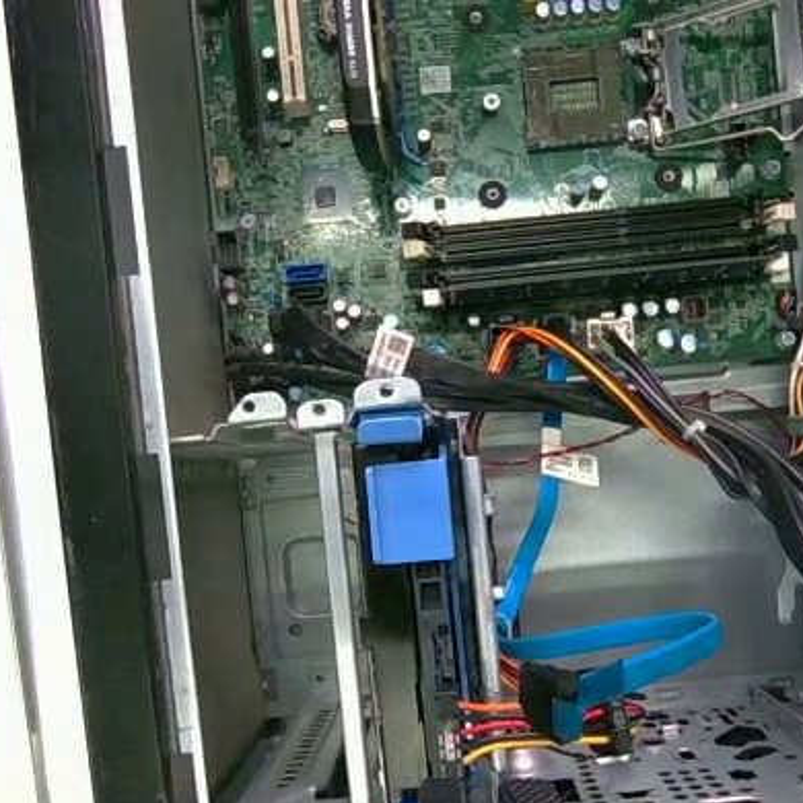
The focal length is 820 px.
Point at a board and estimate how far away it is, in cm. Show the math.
Location: (299, 200)
Edge pixels: (213, 183), (787, 183)
Apparent span = 787 - 213 = 574 px
True span ≈ 24.4 cm
Depth = focal length * true span / apparent span = 820 * 24.4 / 574 = 34.9 cm
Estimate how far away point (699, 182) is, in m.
0.346
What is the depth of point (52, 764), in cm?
38.4
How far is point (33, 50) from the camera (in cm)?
19.5
